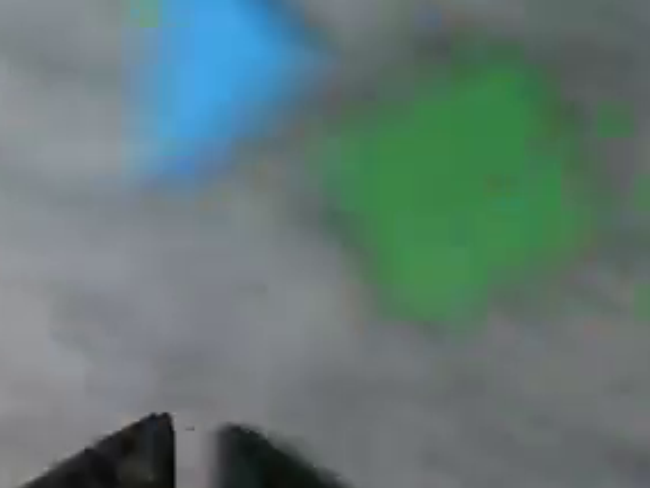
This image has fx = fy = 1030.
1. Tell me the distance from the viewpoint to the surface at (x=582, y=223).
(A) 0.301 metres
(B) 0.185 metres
B
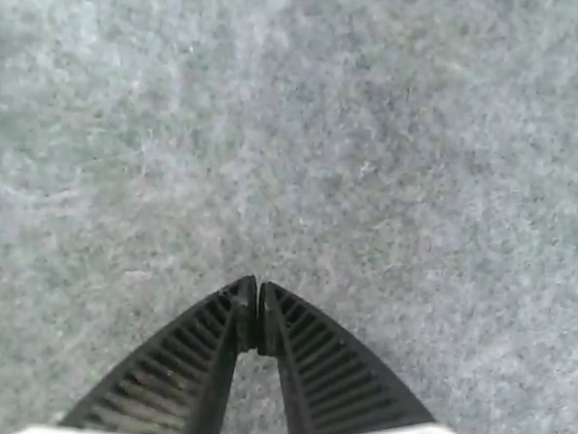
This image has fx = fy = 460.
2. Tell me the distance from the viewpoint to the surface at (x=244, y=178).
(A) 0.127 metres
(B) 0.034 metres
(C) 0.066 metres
A
